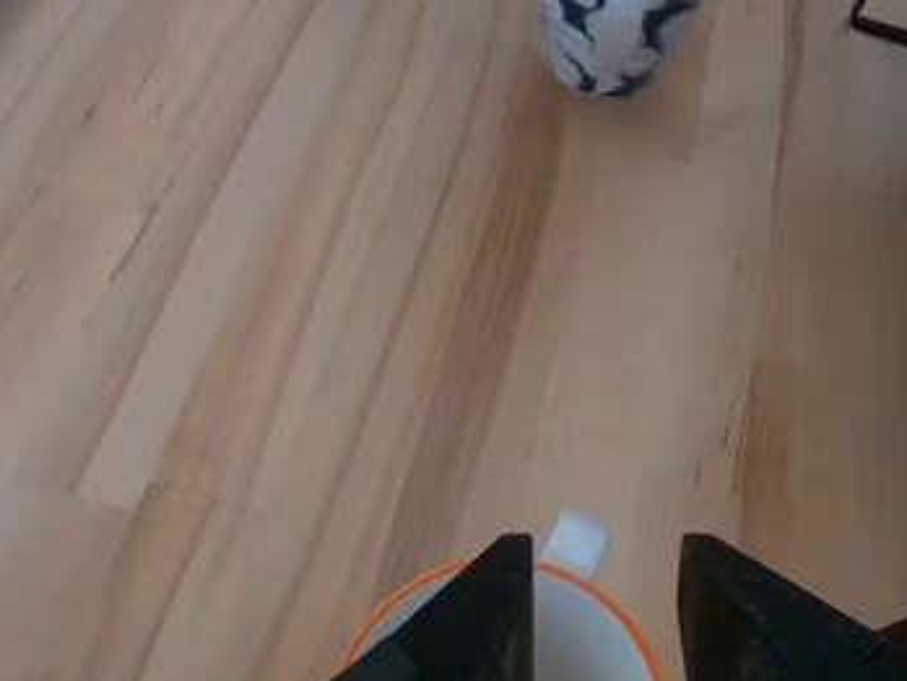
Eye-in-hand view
To bring the orange lip located at column 651, row 661 to the middle of the view, should the image content be dragged right or left?
A) right
B) left
=> B)
Drag the orange lip located at column 651, row 661 horizontally toward the nearest side edge of the frame. Which of its sides is at the front, left or right?
A) right
B) left
=> A)
